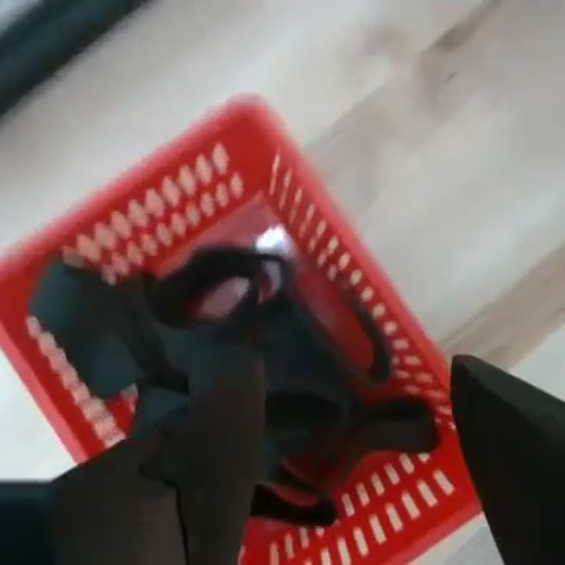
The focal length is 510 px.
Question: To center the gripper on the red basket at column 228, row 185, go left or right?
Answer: left

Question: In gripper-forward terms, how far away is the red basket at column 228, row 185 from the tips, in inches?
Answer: 4.0

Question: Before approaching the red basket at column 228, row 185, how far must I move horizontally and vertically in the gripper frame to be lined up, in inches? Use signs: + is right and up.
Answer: (-1.8, 1.0)

